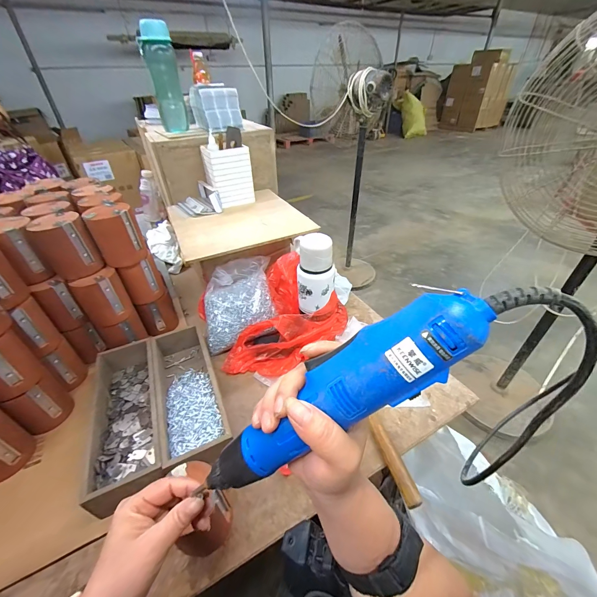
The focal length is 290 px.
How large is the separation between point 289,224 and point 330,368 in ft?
1.732

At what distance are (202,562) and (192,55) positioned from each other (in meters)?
1.200

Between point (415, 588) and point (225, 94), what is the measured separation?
0.947 m

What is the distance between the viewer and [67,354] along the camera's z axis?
21.27 inches

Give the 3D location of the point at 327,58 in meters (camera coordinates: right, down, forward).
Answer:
(0.135, -1.107, 1.329)

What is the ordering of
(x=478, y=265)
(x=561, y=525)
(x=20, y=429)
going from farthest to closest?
1. (x=478, y=265)
2. (x=561, y=525)
3. (x=20, y=429)

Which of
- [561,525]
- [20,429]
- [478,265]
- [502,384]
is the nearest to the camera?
[20,429]

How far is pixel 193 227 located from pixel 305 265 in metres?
0.319

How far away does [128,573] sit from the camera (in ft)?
0.737

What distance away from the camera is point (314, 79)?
4.528 ft

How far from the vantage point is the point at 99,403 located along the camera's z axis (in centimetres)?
47.6

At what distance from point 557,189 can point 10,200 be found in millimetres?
1301

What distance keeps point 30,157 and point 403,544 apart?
1.571m

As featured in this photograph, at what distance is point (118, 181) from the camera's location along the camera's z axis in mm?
2048

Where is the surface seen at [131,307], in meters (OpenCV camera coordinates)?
(-0.335, 0.018, 0.578)

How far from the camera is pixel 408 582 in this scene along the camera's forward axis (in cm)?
21.7

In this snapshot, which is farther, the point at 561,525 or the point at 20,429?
the point at 561,525

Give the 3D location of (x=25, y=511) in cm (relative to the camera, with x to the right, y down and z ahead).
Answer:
(-38.7, 30.2, 40.8)

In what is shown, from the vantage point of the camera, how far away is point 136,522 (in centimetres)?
24.3

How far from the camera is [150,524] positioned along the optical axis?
0.249 m

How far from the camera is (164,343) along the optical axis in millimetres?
589

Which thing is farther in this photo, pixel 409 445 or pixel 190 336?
pixel 190 336

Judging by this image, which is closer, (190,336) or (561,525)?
(190,336)
